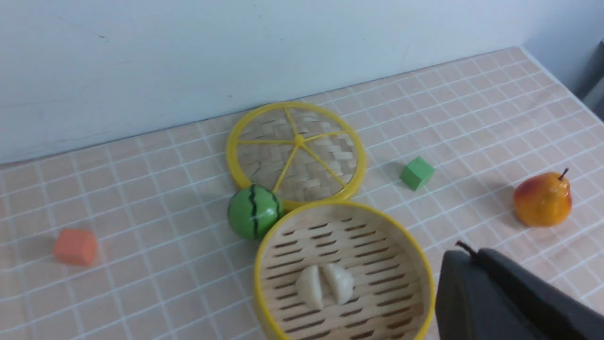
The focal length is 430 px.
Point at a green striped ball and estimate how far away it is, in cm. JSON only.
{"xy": [255, 213], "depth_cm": 55.4}
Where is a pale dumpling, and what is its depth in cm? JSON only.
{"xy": [309, 291], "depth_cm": 53.3}
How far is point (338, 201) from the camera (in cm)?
58.5
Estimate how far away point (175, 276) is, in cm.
56.9
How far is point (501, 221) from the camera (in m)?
0.691
